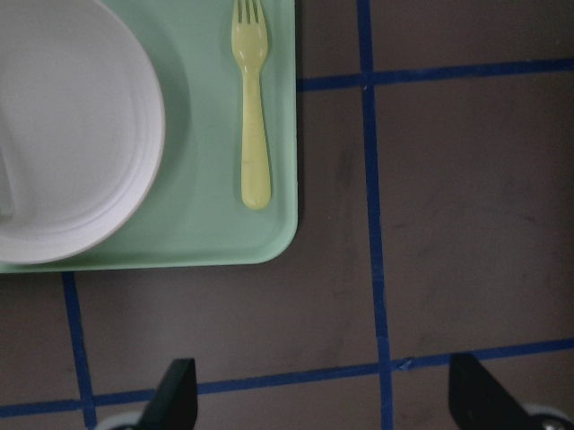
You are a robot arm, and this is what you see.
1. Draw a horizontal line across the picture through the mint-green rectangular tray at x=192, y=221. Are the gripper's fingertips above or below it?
Below.
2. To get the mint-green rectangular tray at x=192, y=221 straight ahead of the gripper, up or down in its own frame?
Up.
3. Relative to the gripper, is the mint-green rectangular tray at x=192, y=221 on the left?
Yes.
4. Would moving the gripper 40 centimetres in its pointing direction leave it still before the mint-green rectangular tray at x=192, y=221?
No.
